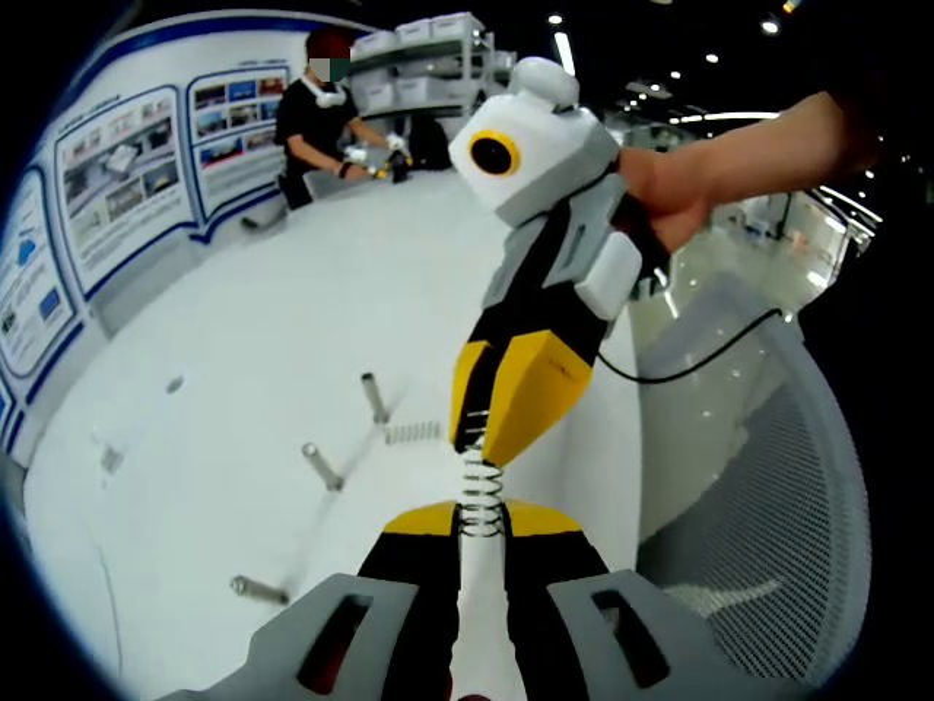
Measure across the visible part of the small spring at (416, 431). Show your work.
Actual size ~ 5.1 cm
Opposite edges: (384, 436), (439, 429)
Size in the image = sqrt((439 - 384)**2 + (436 - 429)**2) = 55 px
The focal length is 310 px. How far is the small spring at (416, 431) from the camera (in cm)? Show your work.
Distance from the camera = focal length * actual size / size in the image = 310 * 5.1 / 55 = 28.7 cm
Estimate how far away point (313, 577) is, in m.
0.164
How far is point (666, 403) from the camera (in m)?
0.284
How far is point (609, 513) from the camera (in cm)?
20.9
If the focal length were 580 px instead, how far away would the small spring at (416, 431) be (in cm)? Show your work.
Distance from the camera = focal length * actual size / size in the image = 580 * 5.1 / 55 = 53.8 cm
